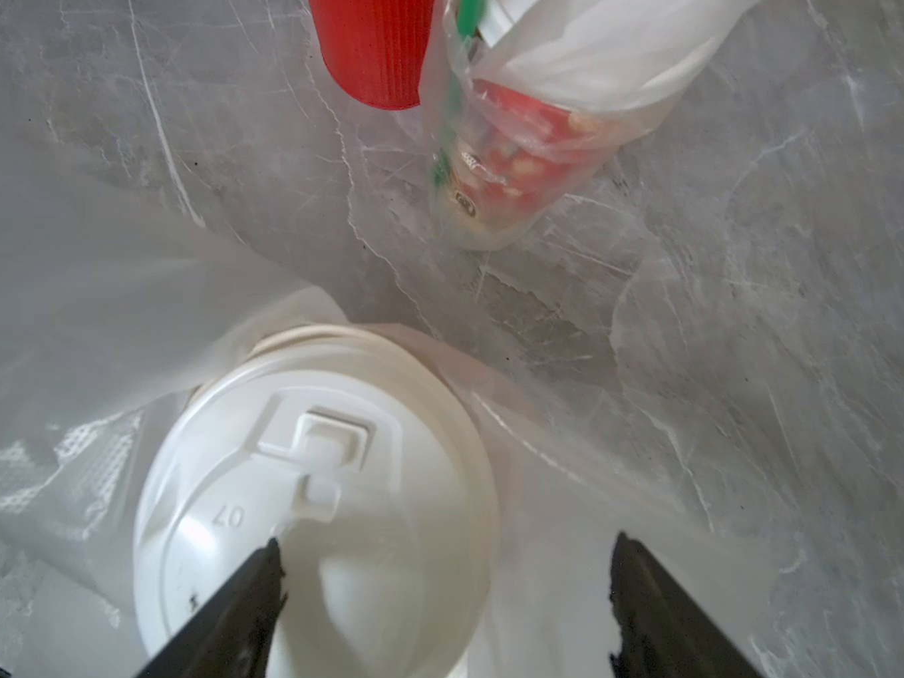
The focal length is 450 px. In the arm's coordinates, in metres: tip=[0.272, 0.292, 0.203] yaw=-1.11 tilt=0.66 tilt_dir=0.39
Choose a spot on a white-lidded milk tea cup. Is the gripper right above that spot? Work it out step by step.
White-lidded milk tea cup: pixel (310, 508)
Spot straight below the gripper: (436, 566)
Error right in the image ≈ -0.029 m
Error up in the image ≈ 0.012 m
Image right, in the arm's axes = (cos(yaw), sin(yaw)) = (cos(-1.11), sin(-1.11)) = (0.445, -0.896)
Image up, in the arm's axes = (-sin(yaw), cos(yaw)) = (0.896, 0.445)
Move = error right · image right + error up · image up = -0.029 · (0.445, -0.896) + 0.012 · (0.896, 0.445) = (-0.002, 0.031) m
New position = tip + move = (0.272, 0.292) + (-0.002, 0.031) = (0.270, 0.323) m
Distance to move = √((-0.002)² + 0.031²) = 0.031 m
Lined up (within 0.02 m)? 0.031 ≥ 0.02, so no
